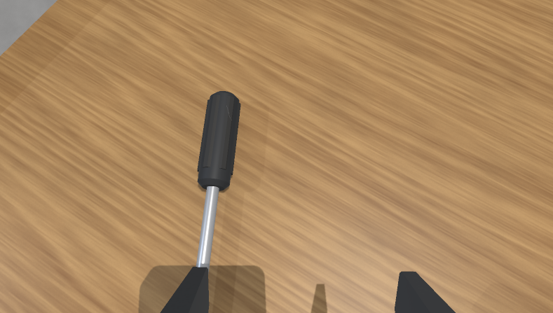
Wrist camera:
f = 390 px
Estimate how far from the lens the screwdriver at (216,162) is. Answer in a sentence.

From where the picture was taken, the screwdriver at (216,162) is about 23.8 cm away.

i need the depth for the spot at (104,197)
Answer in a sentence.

The spot at (104,197) lies at roughly 25.4 cm from the camera.

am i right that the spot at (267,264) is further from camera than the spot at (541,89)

no

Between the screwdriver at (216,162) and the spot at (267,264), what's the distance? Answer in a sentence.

The screwdriver at (216,162) and the spot at (267,264) are 6.9 cm apart.

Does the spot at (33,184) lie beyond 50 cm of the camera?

no

